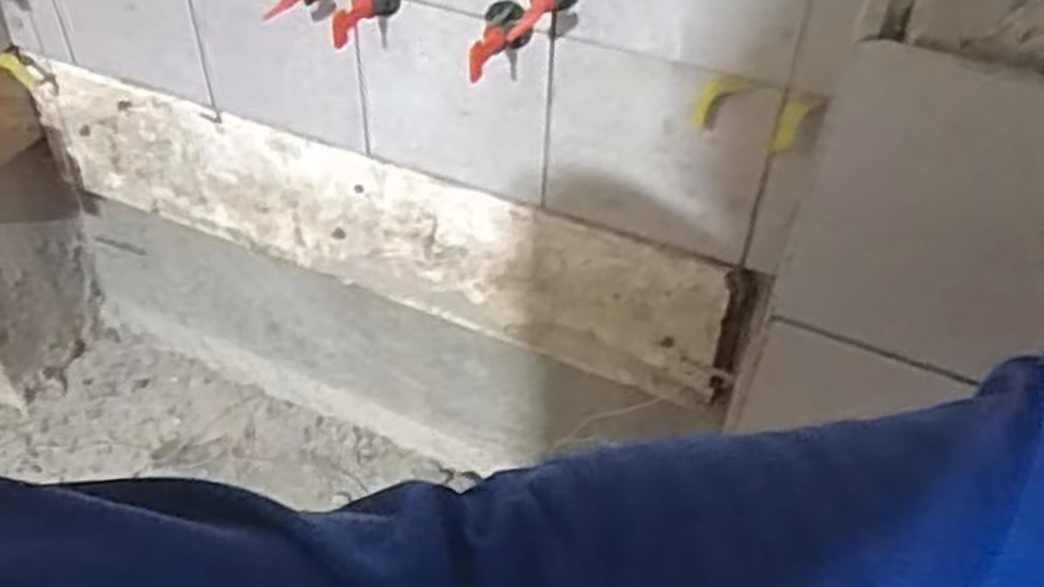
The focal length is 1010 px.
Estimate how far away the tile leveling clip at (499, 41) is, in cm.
64.7
